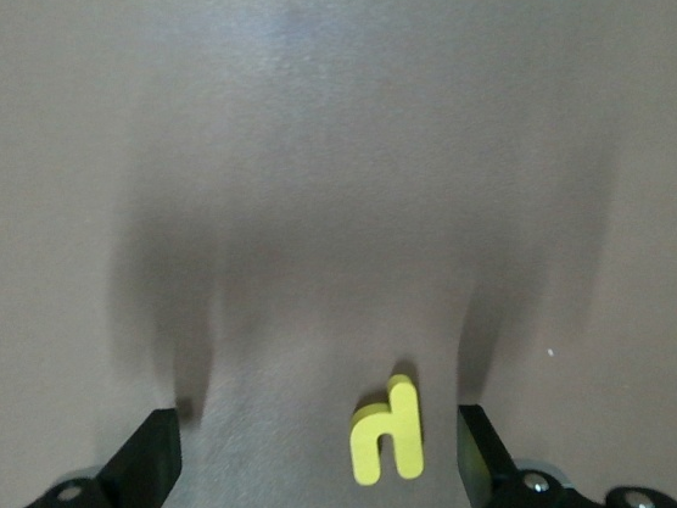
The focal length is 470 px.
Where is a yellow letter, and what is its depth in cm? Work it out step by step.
Position in the image: (395, 419)
Edge pixels: (351, 433), (419, 427)
Apparent span = √((419 - 351)² + (433 - 427)²) = 68 px
True span ≈ 2.2 cm
Distance from the camera = focal length × true span / apparent span = 470 × 2.2 / 68 = 15.2 cm
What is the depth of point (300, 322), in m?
0.152
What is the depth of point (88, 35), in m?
0.137
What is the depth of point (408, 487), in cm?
16.2
